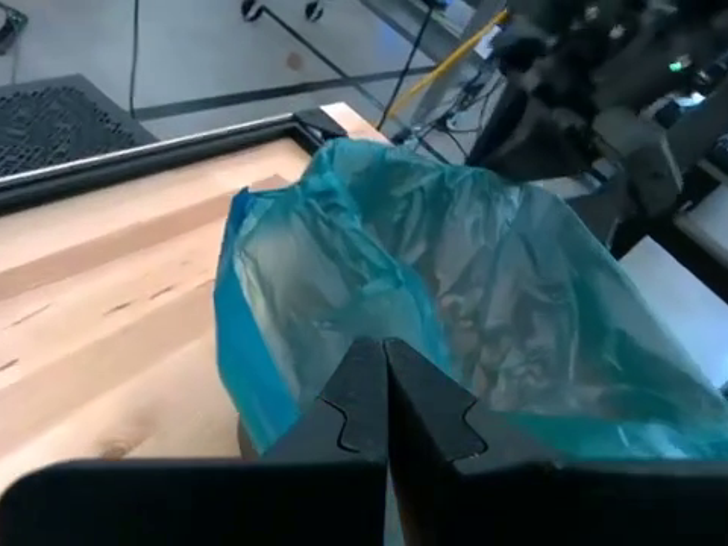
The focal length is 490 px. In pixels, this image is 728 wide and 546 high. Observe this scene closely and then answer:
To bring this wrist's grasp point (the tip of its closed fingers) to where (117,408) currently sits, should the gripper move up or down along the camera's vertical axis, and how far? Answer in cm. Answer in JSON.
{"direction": "down", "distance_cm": 7.8}

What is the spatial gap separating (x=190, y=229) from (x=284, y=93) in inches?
90.32

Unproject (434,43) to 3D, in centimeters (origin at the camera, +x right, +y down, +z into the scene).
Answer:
(53.8, -177.3, 382.6)

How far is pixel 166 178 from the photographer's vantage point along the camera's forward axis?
1.714 ft

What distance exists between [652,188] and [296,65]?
9.460ft

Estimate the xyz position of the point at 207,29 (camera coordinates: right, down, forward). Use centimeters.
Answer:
(-86.5, -133.8, 265.9)

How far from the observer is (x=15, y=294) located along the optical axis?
36.2 centimetres

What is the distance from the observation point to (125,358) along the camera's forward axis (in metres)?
0.37

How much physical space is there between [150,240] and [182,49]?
7.604ft

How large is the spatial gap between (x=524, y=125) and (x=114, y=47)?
2.36 m

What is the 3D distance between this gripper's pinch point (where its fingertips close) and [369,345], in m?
0.01

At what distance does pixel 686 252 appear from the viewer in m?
0.80

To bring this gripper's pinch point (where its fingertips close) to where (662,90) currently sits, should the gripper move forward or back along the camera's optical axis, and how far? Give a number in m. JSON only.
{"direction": "forward", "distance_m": 0.174}

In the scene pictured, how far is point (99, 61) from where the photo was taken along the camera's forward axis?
2.01 m

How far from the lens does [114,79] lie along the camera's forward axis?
1964 mm

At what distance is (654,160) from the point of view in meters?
0.25

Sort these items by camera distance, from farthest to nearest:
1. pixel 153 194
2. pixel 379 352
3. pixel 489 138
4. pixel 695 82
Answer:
pixel 153 194
pixel 489 138
pixel 695 82
pixel 379 352

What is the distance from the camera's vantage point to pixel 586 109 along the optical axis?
292 mm

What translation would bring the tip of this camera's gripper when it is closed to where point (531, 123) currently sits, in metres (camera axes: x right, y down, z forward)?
(0.098, -0.112, 0.199)

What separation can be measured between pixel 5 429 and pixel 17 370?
44 millimetres

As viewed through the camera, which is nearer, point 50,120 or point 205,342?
point 205,342

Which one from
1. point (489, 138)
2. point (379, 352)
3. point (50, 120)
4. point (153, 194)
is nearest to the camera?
point (379, 352)

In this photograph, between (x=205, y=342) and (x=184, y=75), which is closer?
(x=205, y=342)

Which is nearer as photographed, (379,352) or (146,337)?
(379,352)

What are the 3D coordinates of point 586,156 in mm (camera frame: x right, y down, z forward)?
(133, -69, 300)

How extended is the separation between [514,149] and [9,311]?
0.38m

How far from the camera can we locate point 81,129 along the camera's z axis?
795mm
